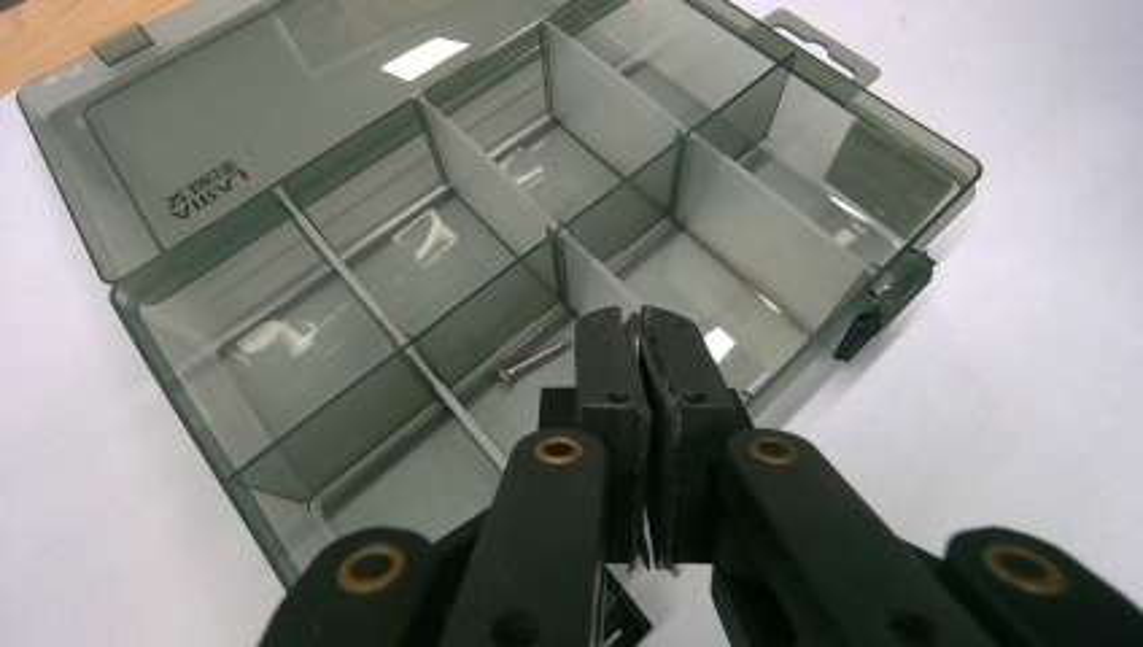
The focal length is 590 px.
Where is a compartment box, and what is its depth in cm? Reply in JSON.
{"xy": [594, 171], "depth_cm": 20.7}
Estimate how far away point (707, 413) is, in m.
0.07
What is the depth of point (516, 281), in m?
0.15
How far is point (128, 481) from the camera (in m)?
0.17
